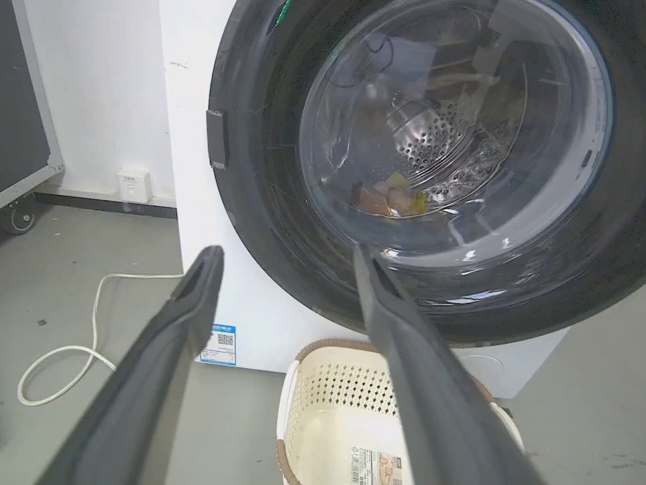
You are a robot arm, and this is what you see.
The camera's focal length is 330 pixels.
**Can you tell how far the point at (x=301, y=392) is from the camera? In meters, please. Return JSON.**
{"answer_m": 0.555}

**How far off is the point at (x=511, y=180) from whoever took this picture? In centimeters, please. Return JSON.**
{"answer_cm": 42.5}

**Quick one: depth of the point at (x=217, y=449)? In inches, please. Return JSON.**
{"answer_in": 20.6}

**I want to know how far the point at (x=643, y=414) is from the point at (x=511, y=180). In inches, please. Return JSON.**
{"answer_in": 26.0}

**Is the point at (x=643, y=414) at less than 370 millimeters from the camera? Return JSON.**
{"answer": false}

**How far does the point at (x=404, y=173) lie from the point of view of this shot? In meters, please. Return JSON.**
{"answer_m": 0.438}

